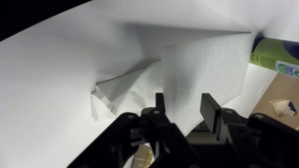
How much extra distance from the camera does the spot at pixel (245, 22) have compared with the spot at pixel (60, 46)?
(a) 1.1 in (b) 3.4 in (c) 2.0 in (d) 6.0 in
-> b
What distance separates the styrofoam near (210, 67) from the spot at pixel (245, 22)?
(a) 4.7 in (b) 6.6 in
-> a
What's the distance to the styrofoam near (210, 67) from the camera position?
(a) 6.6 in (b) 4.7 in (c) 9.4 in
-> c
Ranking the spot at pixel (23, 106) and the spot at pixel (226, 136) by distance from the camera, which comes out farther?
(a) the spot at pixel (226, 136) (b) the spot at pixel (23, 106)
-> b
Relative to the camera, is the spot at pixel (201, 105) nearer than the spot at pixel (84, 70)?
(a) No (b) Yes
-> b
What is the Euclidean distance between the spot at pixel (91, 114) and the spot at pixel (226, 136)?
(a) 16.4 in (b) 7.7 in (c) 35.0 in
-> b
